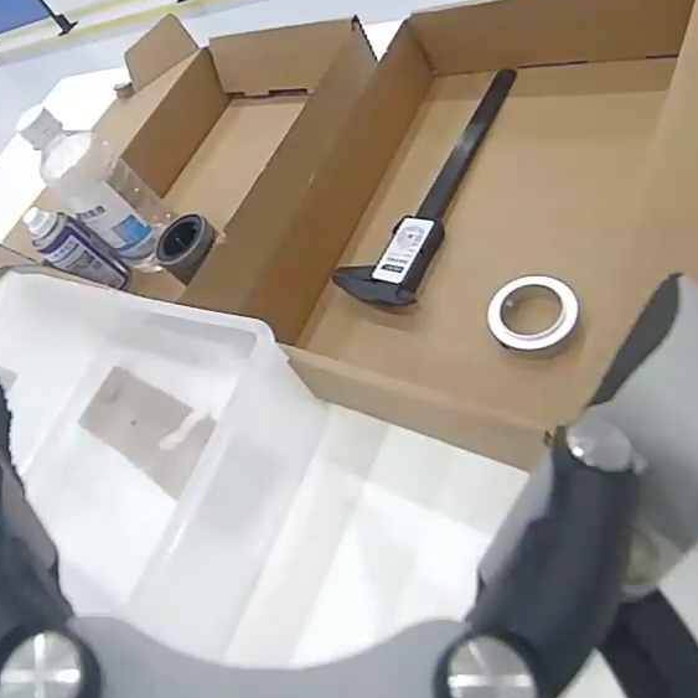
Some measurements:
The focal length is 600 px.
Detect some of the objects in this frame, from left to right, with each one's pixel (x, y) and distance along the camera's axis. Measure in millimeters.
1. clear plastic bottle: [92, 181], 496 mm
2. brown cardboard piece: [153, 429], 468 mm
3. black cylindrical part: [184, 244], 495 mm
4. silver metal ring: [512, 290], 361 mm

